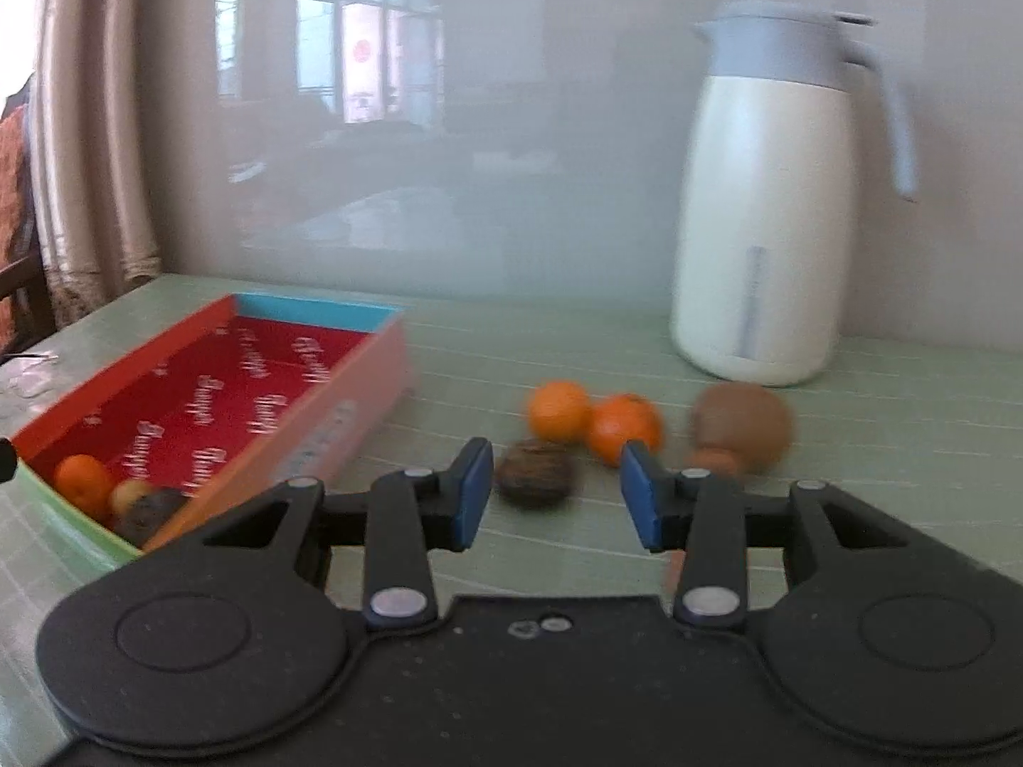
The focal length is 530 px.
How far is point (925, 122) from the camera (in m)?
0.362
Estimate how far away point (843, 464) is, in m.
0.277
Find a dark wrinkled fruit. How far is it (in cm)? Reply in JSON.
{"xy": [536, 472], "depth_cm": 25.3}
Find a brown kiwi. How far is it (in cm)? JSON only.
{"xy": [744, 419], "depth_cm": 26.4}
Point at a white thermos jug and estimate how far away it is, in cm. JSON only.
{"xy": [772, 198], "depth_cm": 31.3}
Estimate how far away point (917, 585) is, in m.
0.052
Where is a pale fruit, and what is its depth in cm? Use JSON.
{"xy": [130, 495], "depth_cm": 20.1}
